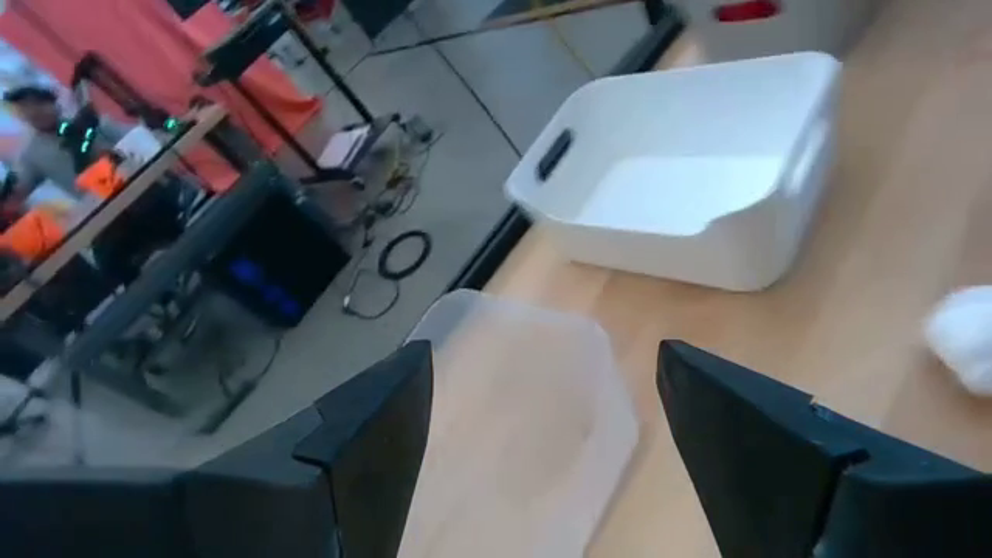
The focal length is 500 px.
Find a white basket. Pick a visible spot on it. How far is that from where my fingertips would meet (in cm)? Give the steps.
Where the fingertips would meet: pixel (546, 371), depth ≈ 11.0 cm
White basket: pixel (676, 199), depth ≈ 39.9 cm
Forward = object depth − fingertip depth = 39.9 − 11.0 = 28.9 cm
Right of the fingertips ≈ 13.1 cm
Down from the fingertips ≈ -8.7 cm
Total distance = √(forward² + right² + down²) = √(28.9² + 13.1² + (-8.7)²) = 32.9 cm
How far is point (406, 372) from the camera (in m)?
0.088
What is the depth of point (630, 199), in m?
0.427
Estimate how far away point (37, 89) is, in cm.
214.6
